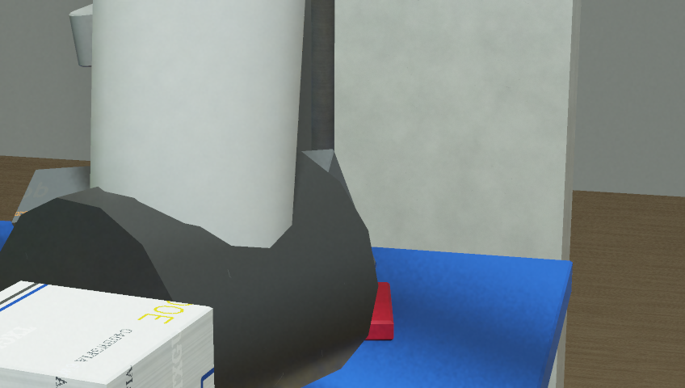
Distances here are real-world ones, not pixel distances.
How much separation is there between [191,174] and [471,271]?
26.44 inches

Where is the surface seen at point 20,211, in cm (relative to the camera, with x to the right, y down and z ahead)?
(-17.4, 0.9, 81.1)

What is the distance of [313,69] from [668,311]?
3003 mm

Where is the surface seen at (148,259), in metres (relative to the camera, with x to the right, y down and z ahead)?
(-0.068, 0.023, 0.528)

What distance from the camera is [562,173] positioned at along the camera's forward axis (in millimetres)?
1990

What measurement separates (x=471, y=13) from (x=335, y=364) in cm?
138.5

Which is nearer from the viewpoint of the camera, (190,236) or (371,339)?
(190,236)

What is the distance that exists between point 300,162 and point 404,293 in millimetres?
537

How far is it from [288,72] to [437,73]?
4.758ft

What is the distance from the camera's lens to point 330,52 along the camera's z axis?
102.5 cm

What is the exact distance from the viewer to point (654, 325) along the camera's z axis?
12.400 ft

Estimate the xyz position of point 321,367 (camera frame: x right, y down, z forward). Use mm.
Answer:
(-8, 71, 611)

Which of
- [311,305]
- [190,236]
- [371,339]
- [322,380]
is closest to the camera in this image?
[190,236]

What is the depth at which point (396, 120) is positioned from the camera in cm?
202.2

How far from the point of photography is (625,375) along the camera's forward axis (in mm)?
3456

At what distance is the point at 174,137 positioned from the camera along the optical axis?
1.771ft

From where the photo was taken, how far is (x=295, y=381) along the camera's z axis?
0.60m

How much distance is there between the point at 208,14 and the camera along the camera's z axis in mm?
526

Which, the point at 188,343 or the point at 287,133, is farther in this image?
the point at 287,133

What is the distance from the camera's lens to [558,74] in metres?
1.96

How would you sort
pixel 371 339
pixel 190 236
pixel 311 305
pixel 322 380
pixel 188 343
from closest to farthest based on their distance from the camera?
1. pixel 188 343
2. pixel 190 236
3. pixel 311 305
4. pixel 322 380
5. pixel 371 339
